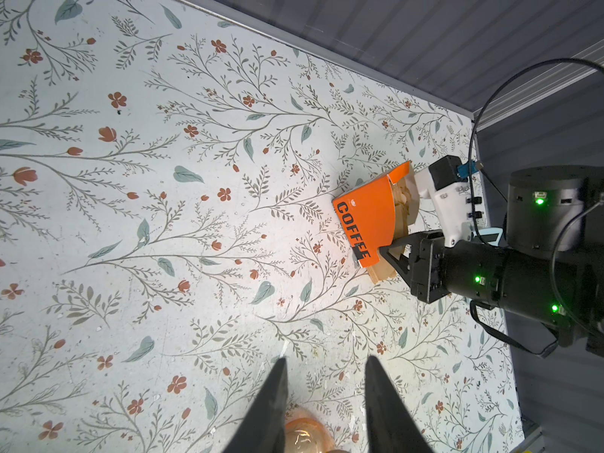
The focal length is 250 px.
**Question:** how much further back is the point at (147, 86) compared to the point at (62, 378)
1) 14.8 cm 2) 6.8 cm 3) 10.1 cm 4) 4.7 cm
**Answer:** 2

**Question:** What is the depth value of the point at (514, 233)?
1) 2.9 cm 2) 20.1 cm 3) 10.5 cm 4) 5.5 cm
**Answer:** 2

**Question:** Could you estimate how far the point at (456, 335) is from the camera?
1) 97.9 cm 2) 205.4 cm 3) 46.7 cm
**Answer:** 3

